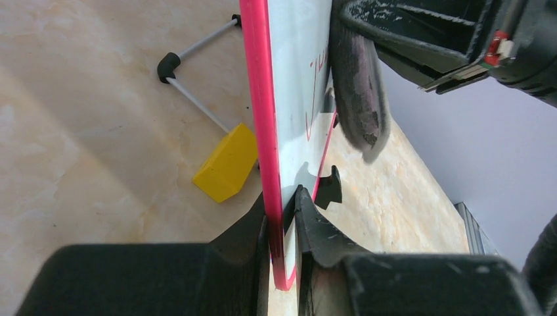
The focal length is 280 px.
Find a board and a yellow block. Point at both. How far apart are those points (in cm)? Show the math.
Board: at (285, 24), depth ≈ 8.5 cm
Yellow block: at (221, 176), depth ≈ 18.4 cm
Difference across the image ≈ 6.6 cm
Depth difference = 18.4 - 8.5 = 9.9 cm
Total distance = √(difference across the image² + depth difference²) = √(6.6² + 9.9²) = 11.9 cm
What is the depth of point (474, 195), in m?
0.665
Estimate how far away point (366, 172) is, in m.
0.380
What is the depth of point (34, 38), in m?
0.153
